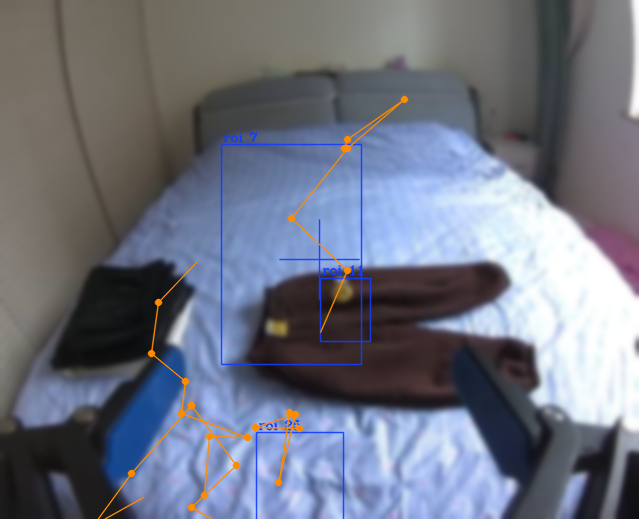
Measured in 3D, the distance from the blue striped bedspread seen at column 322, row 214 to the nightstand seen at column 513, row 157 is 1.71 metres.
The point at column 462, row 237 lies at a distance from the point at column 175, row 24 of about 2.42 metres.
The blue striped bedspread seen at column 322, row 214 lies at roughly 1.04 metres from the camera.
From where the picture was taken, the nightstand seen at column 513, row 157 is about 1.90 metres away.
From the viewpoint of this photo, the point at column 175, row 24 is 1.75 metres away.
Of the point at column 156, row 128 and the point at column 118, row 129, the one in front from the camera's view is the point at column 118, row 129.
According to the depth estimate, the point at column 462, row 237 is 0.89 metres from the camera.
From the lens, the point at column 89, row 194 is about 1.50 metres away.
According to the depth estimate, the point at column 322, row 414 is 0.51 metres from the camera.
